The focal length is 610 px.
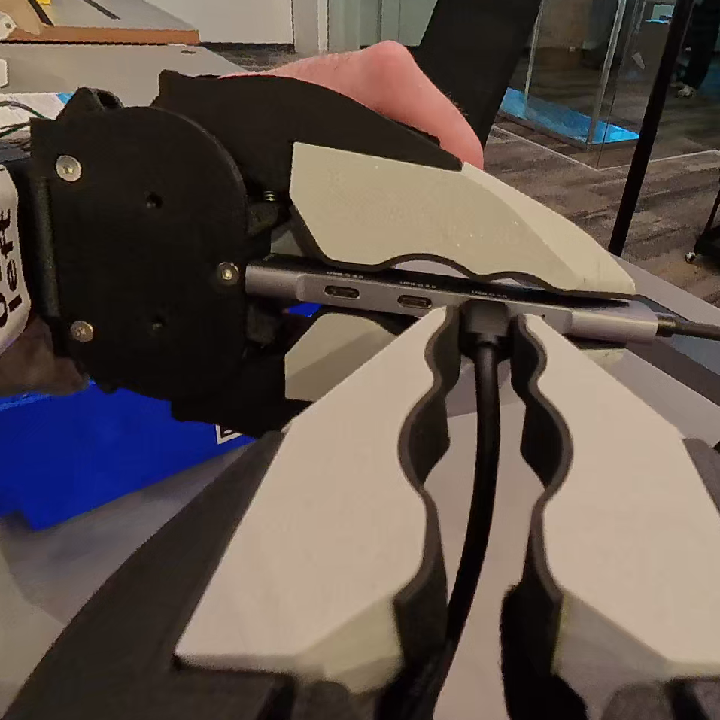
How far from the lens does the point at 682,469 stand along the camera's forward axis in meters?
0.080

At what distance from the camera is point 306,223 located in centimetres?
15.6

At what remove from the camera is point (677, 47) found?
1.627 m

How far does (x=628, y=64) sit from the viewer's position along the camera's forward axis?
367.6 centimetres

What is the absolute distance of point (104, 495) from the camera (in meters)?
0.422

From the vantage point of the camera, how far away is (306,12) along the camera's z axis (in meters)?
5.080
